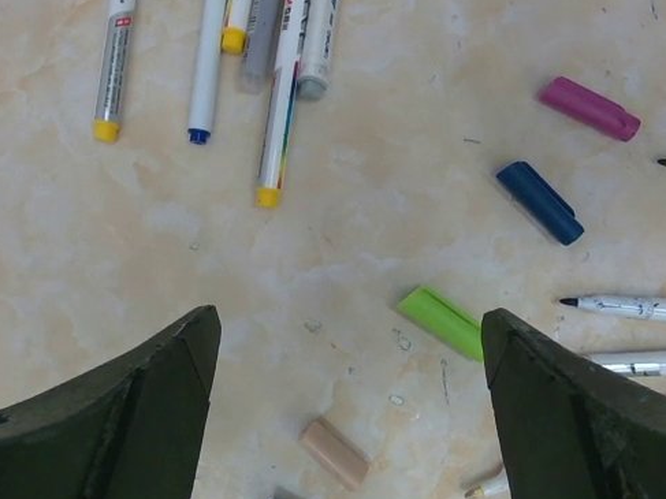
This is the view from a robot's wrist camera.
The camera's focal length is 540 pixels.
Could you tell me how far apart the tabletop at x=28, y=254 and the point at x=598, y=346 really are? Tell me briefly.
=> ~25.1 cm
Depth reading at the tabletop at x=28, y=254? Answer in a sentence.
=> It's about 23.9 cm away.
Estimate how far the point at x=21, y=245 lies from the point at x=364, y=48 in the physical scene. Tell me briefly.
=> Estimated: 17.6 cm.
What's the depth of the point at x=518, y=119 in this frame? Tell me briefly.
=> About 23.1 cm from the camera.
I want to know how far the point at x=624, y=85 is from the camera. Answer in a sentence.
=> That's 22.9 cm.
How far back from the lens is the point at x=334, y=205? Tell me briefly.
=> About 23.3 cm from the camera.
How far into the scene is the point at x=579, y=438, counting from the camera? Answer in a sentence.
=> The point at x=579, y=438 sits about 8.4 cm away.
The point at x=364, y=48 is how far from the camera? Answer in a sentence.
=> I'd estimate 23.7 cm.
